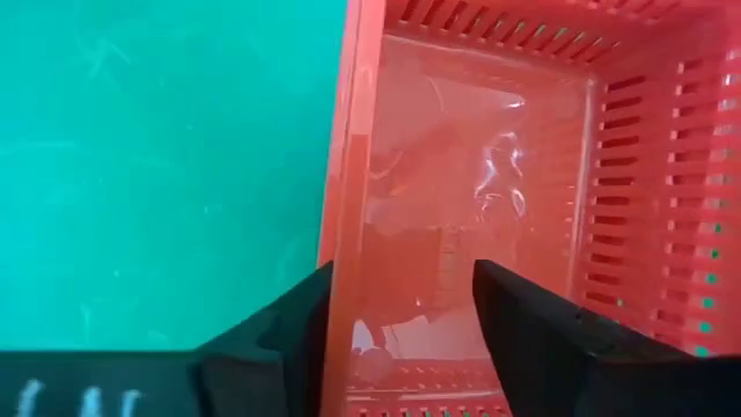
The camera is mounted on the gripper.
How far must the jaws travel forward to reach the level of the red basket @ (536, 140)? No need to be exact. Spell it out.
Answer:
seven centimetres
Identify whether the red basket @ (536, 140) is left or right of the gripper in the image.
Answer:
right
